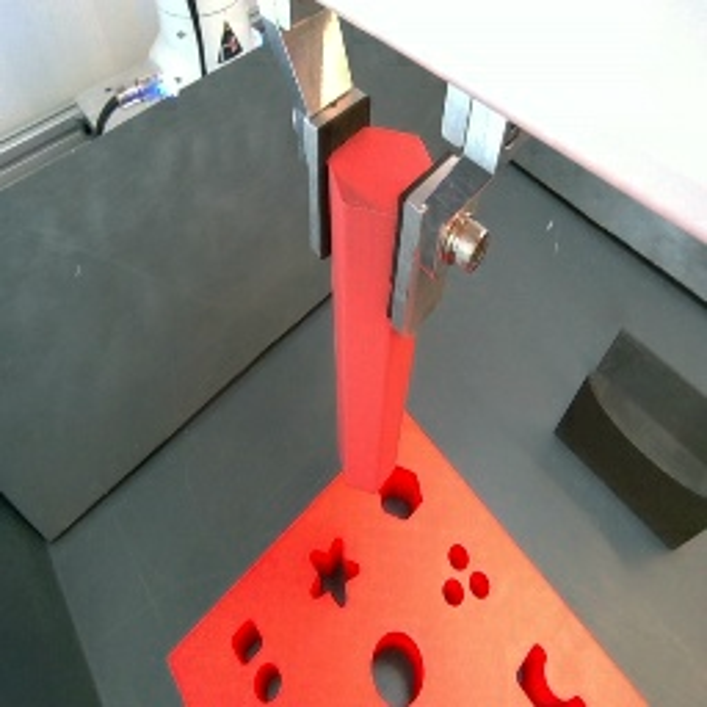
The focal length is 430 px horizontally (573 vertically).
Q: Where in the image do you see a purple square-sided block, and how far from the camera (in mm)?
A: Not found
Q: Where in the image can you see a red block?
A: (x=360, y=608)
